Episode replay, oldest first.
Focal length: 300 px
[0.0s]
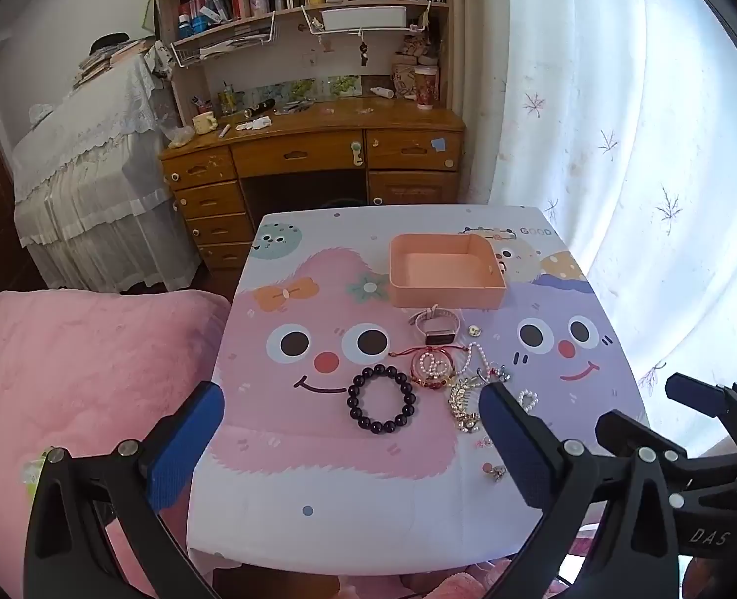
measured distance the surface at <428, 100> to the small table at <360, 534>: 129.6 cm
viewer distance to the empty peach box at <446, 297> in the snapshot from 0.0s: 44.8 cm
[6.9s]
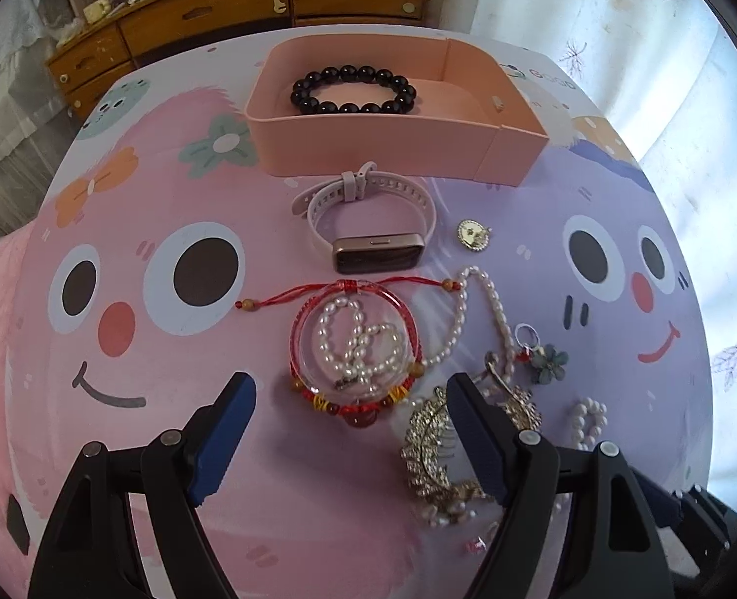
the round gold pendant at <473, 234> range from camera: 16.4 cm
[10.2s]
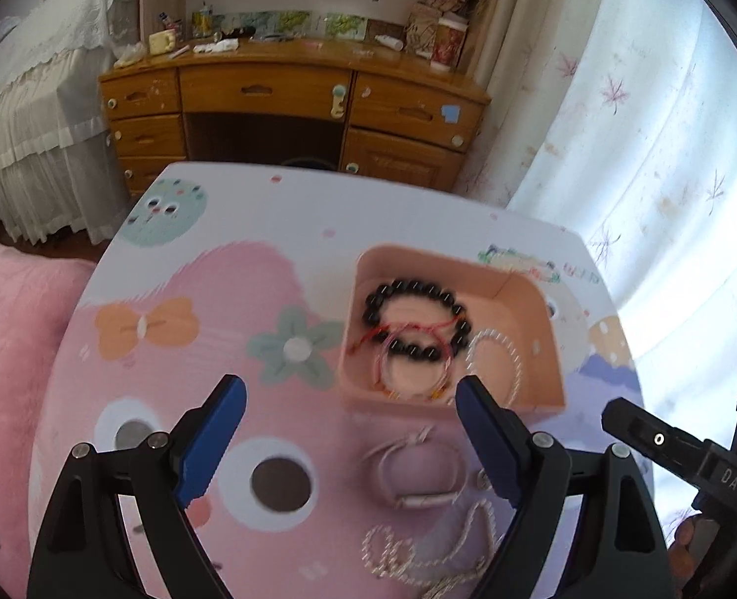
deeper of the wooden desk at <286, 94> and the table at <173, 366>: The wooden desk
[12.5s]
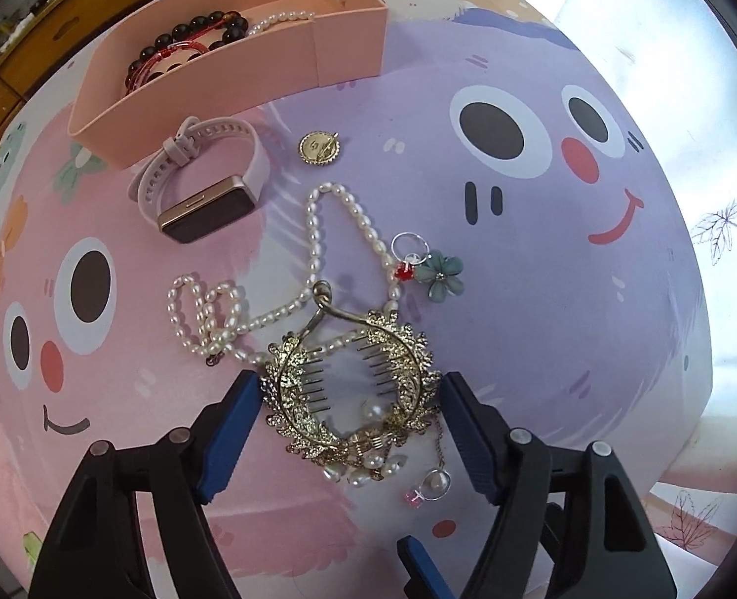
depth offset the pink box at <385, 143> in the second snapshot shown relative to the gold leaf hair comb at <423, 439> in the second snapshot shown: 2.7 cm
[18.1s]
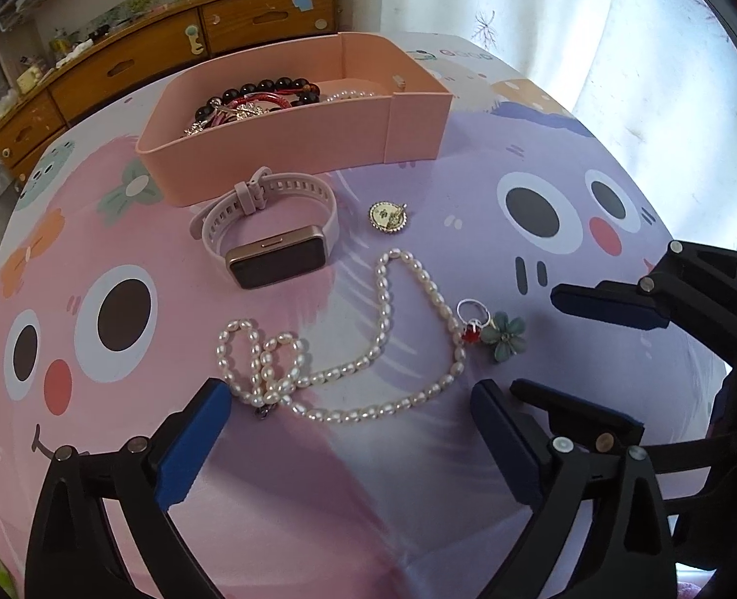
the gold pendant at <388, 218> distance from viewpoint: 15.1 cm
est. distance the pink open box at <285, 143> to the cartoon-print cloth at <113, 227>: 13.3 cm
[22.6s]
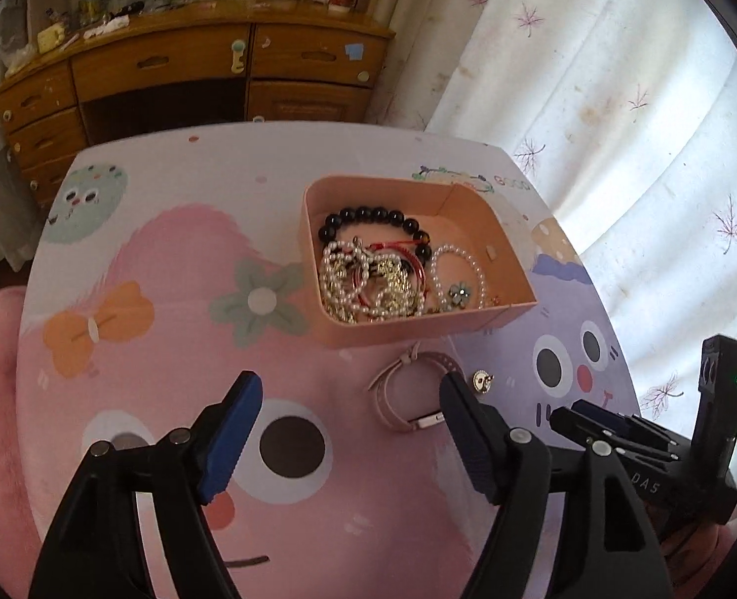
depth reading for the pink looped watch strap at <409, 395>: 21.2 cm
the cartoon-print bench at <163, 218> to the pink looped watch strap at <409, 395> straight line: 25.5 cm
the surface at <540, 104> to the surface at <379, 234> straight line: 40.3 cm
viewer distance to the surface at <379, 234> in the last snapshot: 27.2 cm
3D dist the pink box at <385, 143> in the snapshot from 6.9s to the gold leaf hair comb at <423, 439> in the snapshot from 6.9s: 15.3 cm
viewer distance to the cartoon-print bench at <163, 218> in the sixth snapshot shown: 21.7 cm
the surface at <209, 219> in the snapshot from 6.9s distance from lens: 16.2 cm
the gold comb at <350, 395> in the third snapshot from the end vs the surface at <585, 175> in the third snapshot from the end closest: The gold comb at <350, 395> in the third snapshot from the end
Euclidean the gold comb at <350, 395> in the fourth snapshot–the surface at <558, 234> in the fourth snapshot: 13.4 cm
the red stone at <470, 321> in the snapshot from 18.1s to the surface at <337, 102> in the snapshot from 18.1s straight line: 12.3 cm
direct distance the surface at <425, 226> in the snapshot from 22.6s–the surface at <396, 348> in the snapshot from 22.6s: 13.4 cm
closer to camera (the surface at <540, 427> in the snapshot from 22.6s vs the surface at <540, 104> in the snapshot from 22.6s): The surface at <540, 427> in the snapshot from 22.6s
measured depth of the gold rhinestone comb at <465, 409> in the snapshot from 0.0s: 36.0 cm
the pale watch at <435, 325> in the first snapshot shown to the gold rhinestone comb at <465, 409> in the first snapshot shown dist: 13.7 cm
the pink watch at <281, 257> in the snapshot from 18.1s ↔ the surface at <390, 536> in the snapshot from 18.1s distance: 12.5 cm
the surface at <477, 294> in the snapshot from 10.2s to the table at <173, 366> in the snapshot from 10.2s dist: 28.4 cm
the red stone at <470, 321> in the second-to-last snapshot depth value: 13.4 cm
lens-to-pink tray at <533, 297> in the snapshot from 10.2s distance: 25.8 cm
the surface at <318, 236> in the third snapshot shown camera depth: 30.3 cm
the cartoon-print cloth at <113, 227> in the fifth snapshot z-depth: 14.7 cm
